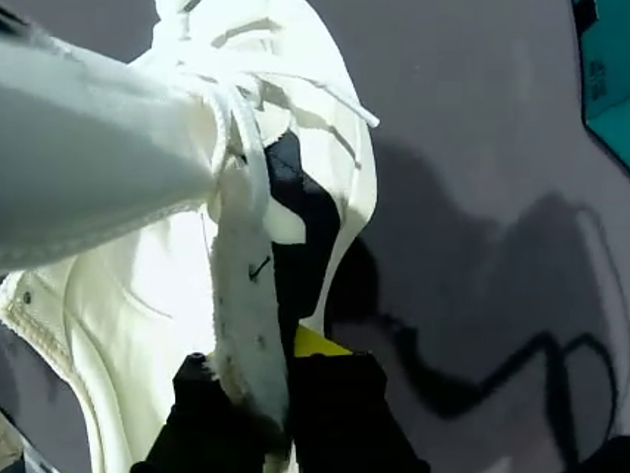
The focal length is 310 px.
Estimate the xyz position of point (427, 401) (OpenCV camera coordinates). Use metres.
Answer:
(0.086, 0.123, 0.198)

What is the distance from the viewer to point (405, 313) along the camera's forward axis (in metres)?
0.20

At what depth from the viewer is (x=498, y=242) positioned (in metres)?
0.20

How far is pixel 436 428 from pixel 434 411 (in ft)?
0.06

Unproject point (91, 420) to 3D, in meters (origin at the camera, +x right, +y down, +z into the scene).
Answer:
(-0.175, 0.159, 0.174)

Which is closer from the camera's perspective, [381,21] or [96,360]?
[96,360]

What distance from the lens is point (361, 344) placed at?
0.20 meters

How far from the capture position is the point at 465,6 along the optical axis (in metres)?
0.20

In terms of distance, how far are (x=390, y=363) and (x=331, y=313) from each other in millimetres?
56

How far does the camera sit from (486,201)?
199mm

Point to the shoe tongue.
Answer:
[246, 286]

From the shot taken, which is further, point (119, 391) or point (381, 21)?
point (381, 21)

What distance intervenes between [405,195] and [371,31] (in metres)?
0.13

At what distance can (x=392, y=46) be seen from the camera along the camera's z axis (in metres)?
0.20

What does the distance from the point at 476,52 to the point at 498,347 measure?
232 mm

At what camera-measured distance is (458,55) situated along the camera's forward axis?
20.1 centimetres

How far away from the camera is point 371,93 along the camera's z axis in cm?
20.2

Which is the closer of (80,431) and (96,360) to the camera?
(96,360)
